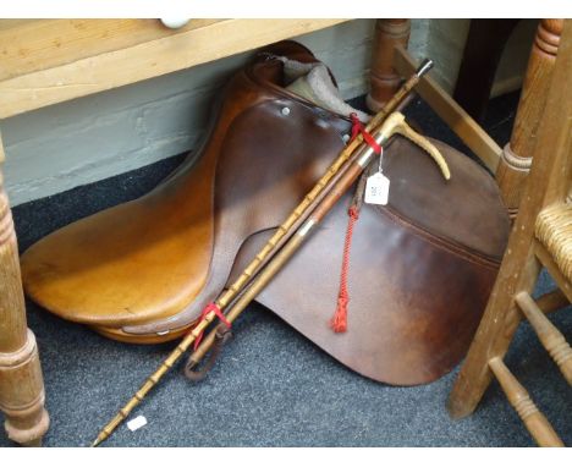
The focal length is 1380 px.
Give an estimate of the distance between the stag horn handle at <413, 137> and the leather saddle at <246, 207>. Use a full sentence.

The distance separating the stag horn handle at <413, 137> and the leather saddle at <246, 207> is roughly 0.28 m.

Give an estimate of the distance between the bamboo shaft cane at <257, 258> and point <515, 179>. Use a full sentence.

The distance separating the bamboo shaft cane at <257, 258> and point <515, 179> is roughly 0.46 m.

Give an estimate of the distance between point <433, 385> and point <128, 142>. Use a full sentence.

The distance separating point <433, 385> and point <128, 142> is roughly 0.70 m.

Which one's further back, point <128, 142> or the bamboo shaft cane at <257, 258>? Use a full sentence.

Of point <128, 142> and the bamboo shaft cane at <257, 258>, the one farther from the camera is point <128, 142>.

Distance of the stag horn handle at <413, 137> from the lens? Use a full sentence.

The photo places the stag horn handle at <413, 137> at a depth of 2.09 m.

